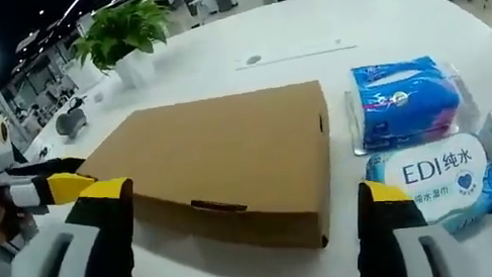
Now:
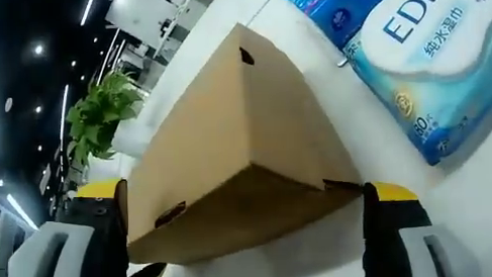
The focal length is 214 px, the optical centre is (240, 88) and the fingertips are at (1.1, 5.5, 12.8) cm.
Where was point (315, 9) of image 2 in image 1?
[370, 109]
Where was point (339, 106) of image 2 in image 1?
[341, 182]
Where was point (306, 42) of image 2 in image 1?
[343, 115]
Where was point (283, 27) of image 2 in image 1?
[331, 87]
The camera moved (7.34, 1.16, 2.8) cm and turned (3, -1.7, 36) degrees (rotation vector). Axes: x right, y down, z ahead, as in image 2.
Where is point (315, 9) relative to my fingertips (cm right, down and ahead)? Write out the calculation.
Same point in image 1: (370, 109)
Lens distortion: too large to triangulate
Depth by eye ≈ 16.8 cm
Right of the camera ≈ 6.5 cm
Down from the camera ≈ -6.8 cm
Offset = (right, down, depth) - fingertips = (6.5, -6.8, 16.8) - (1.1, 5.5, 12.8) = (5.4, -12.3, 4.0) cm
Between the fingers? no
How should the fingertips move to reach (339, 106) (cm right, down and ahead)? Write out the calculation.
Same point in image 1: (341, 182)
Lens distortion: too large to triangulate
Depth by eye ≈ 16.8 cm
Right of the camera ≈ 8.5 cm
Down from the camera ≈ 1.6 cm
Offset = (right, down, depth) - fingertips = (8.5, 1.6, 16.8) - (1.1, 5.5, 12.8) = (7.4, -3.9, 4.0) cm
Between the fingers? no
